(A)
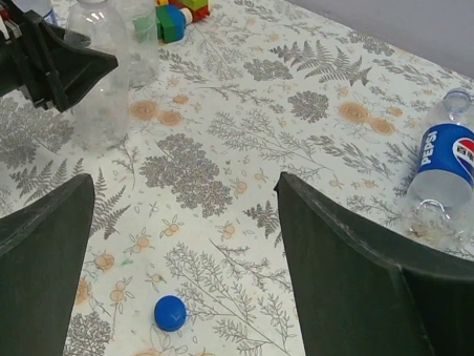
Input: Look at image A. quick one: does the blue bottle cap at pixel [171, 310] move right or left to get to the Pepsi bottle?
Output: right
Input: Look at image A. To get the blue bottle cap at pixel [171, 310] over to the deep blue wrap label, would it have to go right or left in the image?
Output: right
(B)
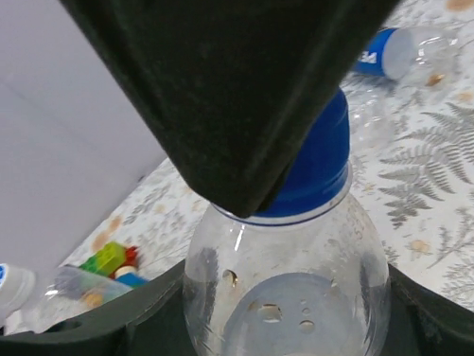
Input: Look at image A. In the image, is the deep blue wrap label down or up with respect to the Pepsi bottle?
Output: up
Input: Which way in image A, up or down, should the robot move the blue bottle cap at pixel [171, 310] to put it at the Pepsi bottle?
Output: up
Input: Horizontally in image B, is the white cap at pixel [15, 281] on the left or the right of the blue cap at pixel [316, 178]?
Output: left
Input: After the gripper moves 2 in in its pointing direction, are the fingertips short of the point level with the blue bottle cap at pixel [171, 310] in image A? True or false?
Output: false
